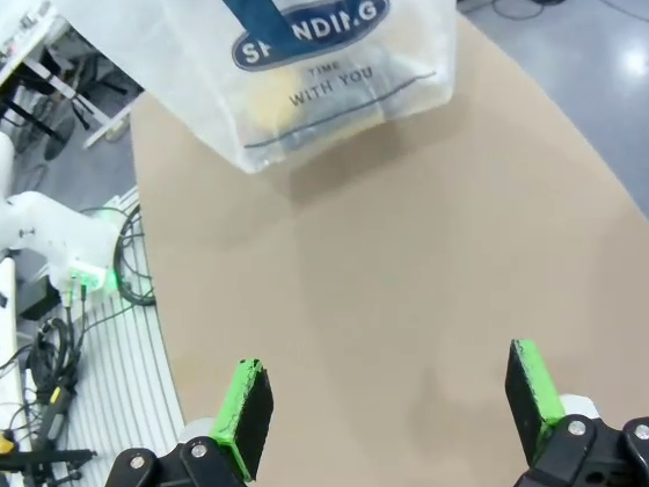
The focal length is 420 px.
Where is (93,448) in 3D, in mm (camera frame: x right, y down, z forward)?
(-479, 410, 699)

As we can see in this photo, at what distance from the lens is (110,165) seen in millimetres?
2143

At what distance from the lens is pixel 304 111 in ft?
1.32

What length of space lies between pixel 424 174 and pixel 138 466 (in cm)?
45.4

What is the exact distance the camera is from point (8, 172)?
23.95 inches

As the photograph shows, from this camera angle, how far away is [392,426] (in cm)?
39.8

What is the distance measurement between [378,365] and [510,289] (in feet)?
0.53

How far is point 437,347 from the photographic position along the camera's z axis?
411mm

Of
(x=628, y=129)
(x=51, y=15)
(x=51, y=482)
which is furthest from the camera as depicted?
(x=51, y=15)

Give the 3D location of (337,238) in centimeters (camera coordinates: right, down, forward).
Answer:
(1.6, -0.6, 49.8)

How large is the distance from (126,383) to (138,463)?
2.435 feet

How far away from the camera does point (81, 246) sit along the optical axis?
756 millimetres

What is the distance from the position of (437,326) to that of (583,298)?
158mm

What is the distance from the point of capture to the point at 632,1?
4.616 ft

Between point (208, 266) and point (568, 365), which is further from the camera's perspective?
point (208, 266)

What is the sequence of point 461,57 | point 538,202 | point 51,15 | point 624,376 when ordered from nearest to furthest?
point 624,376 → point 538,202 → point 461,57 → point 51,15

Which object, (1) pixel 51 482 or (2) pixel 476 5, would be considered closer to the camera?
(1) pixel 51 482

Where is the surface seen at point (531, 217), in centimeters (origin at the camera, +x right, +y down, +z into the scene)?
(22.4, -3.0, 41.9)

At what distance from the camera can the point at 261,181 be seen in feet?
1.88

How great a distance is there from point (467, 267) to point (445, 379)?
120mm

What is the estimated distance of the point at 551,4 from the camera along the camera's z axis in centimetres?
156.6

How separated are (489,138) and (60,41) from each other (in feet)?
9.74
